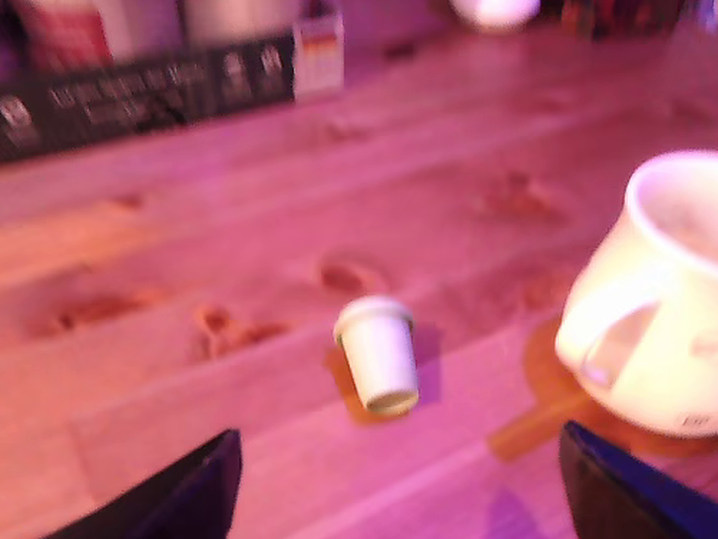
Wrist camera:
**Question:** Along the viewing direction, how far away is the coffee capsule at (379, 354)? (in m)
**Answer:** approx. 0.262m

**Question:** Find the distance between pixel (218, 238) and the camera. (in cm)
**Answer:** approx. 34.9cm

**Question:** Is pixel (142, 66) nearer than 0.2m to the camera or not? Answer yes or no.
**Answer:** no

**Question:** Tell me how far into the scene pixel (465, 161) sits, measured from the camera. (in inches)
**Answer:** approx. 16.4in

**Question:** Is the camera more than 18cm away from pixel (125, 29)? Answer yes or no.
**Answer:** yes

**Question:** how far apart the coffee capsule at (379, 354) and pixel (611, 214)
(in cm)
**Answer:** approx. 19.7cm

